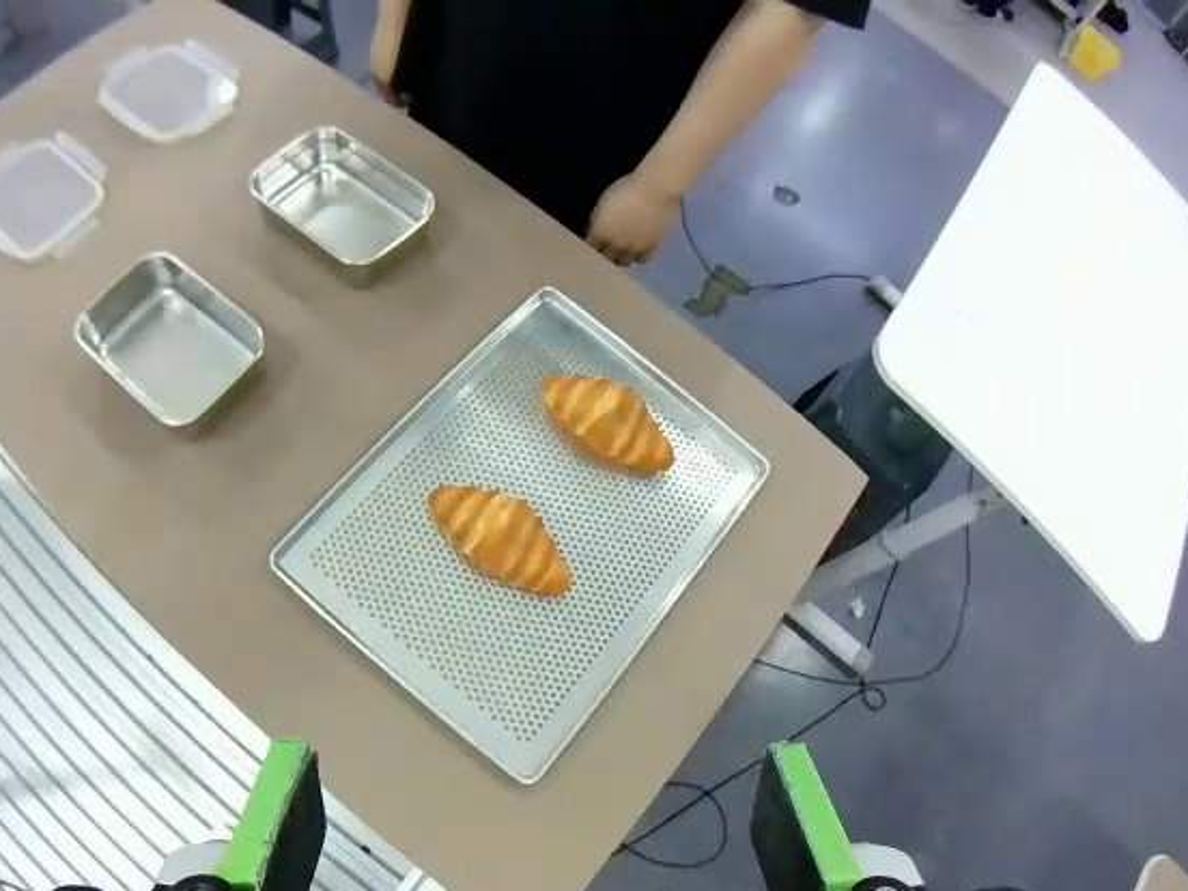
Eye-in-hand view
The croissants: how long (cm)?

13.0 cm.

i need the depth for the croissants
In cm, please.

66.8 cm.

Is the croissants small enough across to fit a 10 cm opening?

Yes.

